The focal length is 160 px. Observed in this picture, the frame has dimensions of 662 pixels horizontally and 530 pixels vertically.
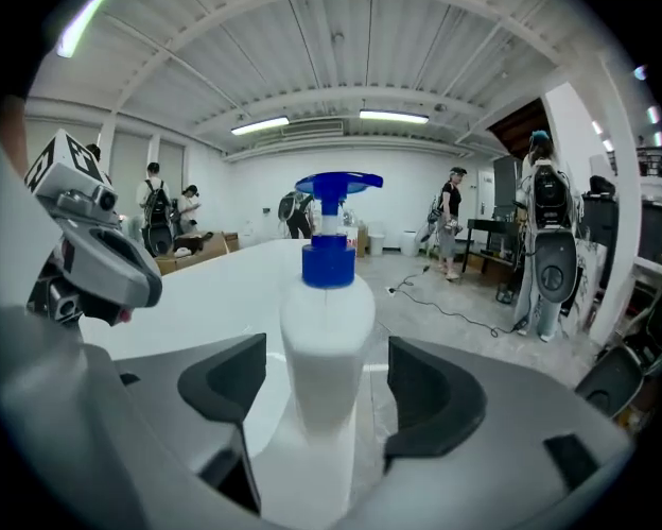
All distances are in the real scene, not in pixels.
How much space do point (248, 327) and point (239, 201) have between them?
421.6 cm

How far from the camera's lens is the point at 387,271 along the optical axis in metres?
2.430

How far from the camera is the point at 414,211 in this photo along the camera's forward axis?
11.951 feet

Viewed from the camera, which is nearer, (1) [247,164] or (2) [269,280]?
(2) [269,280]

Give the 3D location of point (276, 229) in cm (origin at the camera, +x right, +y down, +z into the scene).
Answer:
(-144.2, -92.4, 406.8)

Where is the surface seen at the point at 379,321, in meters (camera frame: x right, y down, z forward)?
(0.389, 0.455, 1.242)

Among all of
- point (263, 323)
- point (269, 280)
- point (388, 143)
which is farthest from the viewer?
point (388, 143)

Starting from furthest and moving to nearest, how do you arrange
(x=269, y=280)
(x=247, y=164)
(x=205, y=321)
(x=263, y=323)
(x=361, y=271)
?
(x=247, y=164) → (x=361, y=271) → (x=269, y=280) → (x=263, y=323) → (x=205, y=321)

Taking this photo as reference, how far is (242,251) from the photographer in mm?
981

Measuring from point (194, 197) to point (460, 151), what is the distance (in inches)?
235.50

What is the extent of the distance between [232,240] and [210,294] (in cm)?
290.6

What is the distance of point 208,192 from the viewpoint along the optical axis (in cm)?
306.2

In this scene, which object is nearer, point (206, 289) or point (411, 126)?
point (206, 289)

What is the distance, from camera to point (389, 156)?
3.364 m

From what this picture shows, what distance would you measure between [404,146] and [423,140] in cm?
46.5

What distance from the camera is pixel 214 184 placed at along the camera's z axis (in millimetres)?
3207

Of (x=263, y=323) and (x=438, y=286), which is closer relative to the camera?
(x=263, y=323)

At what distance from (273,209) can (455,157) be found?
504.3 cm

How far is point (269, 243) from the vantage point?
4.424 feet

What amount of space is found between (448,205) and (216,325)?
109.56 inches

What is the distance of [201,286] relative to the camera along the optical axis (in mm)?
623

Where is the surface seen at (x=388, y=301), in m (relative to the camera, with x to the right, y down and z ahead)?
(0.578, 0.362, 1.552)

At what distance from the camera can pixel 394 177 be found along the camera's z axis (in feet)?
11.441
